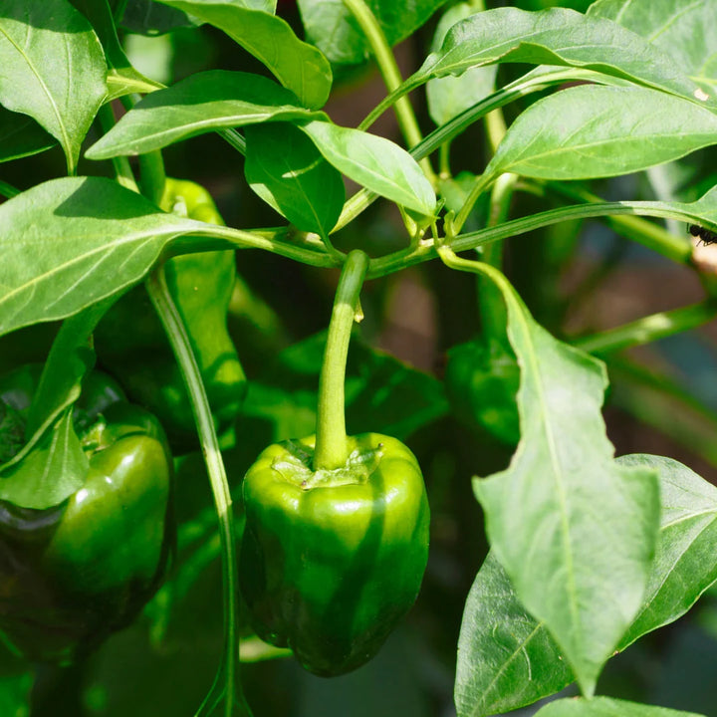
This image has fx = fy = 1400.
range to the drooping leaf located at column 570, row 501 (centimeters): 32.1
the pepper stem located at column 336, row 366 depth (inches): 14.6
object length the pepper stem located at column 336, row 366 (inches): 2.3
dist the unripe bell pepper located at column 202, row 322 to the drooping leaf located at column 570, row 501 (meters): 0.182
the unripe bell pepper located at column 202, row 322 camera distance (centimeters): 46.6
